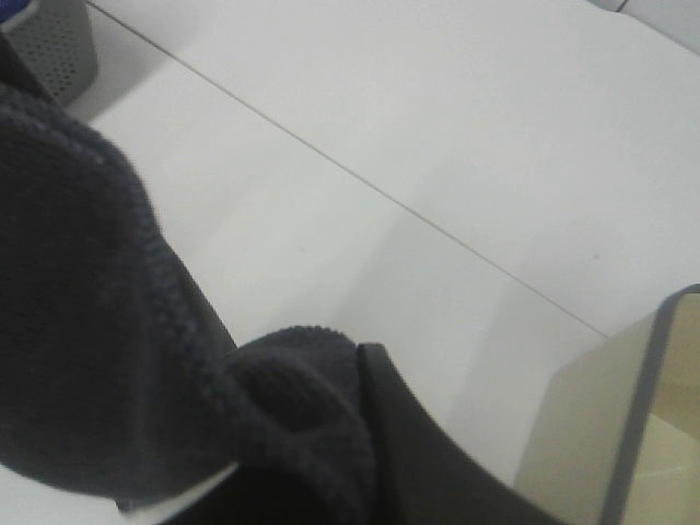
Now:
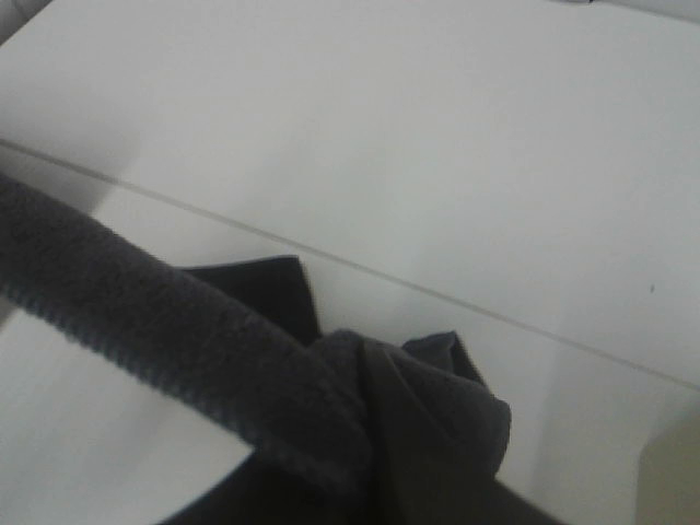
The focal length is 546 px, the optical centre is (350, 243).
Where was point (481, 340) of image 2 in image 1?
[454, 265]
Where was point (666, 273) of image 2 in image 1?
[609, 253]
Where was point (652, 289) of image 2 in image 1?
[595, 261]
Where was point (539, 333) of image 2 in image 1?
[501, 271]
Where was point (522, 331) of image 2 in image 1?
[487, 267]
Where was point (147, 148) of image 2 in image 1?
[205, 34]
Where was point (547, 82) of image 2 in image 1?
[556, 78]
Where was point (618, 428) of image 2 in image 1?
[543, 353]
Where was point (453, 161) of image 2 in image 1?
[464, 120]
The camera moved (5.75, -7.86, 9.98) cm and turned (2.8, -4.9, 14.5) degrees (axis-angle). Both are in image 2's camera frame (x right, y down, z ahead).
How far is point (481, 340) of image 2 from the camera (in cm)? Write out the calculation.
Same point in image 1: (454, 265)
Lens distortion: small
Corrected for the turn = (454, 265) rotated by (-2.8, 4.9, -14.5) degrees = (509, 259)
Disparity in y = 259 − 340 = -81 px
Pixels from centre = 259 − 243 = 16 px
Depth = (focal length × move down − pixels from centre × move ahead) ÷ disparity = (546 × (-7.86) − 16 × 9.98) ÷ (-81) = (-4291.56 − 159.68) ÷ (-81) = -4451.24 ÷ (-81) = 55.0 cm
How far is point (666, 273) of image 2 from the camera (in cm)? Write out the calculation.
Same point in image 1: (609, 253)
Lens distortion: small
Corrected for the turn = (609, 253) rotated by (-2.8, 4.9, -14.5) degrees = (665, 206)
Disparity in y = 206 − 273 = -67 px
Pixels from centre = 206 − 243 = -37 px
Depth = (focal length × move down − pixels from centre × move ahead) ÷ disparity = (546 × (-7.86) − (-37) × 9.98) ÷ (-67) = (-4291.56 − (-369.26)) ÷ (-67) = -3922.3 ÷ (-67) = 58.5 cm
